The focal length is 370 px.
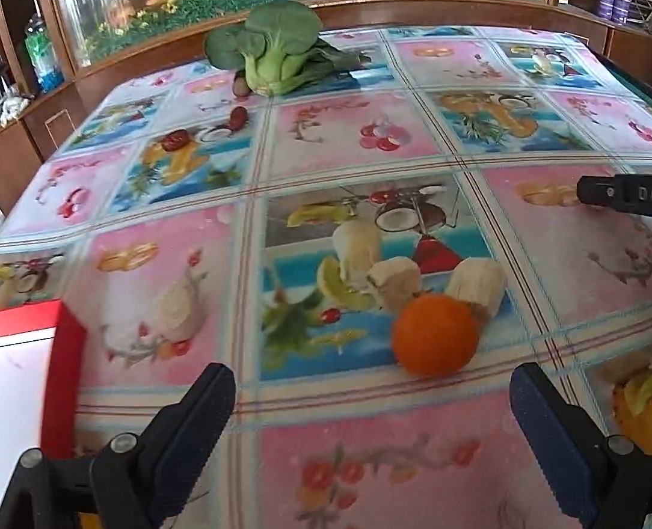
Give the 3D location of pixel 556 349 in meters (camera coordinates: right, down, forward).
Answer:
(0.105, 0.040, 0.143)

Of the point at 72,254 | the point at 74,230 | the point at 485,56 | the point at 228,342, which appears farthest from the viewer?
the point at 485,56

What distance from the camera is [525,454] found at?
4.56 inches

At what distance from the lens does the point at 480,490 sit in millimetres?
111

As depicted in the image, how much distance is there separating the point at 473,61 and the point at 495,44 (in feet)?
0.25

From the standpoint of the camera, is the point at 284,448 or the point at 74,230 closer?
the point at 284,448

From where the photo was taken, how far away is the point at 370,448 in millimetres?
131

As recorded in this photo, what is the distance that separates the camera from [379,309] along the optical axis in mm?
174

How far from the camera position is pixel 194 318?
174 millimetres

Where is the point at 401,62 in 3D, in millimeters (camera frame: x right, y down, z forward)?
(85, -245, 394)

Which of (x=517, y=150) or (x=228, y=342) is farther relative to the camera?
(x=517, y=150)

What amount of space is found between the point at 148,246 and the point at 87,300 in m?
0.06

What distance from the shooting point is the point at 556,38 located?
416 mm

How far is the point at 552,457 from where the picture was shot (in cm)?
6.8

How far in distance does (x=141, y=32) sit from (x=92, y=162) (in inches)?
40.09

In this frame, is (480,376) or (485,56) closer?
(480,376)

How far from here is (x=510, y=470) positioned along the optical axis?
0.11 meters

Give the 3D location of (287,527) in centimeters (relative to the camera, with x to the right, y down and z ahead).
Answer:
(-1.8, 9.8, 11.3)

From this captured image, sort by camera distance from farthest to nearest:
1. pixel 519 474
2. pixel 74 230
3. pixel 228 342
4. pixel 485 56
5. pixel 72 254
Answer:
pixel 485 56, pixel 74 230, pixel 72 254, pixel 228 342, pixel 519 474

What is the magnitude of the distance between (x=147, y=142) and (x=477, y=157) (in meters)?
0.32

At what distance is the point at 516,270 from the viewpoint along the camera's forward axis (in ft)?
0.58

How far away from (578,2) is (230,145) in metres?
1.61

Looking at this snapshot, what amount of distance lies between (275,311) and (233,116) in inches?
8.72
